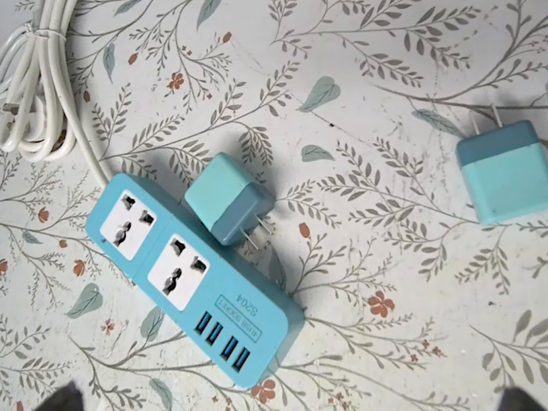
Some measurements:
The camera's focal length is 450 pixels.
Determine whether the blue power strip at (213, 294) is narrower than 2 cm. True or false?
=> False
Taking depth into account, what's the distance between the blue power strip at (213, 294) and the teal plug at (499, 157)?
=> 18.1 cm
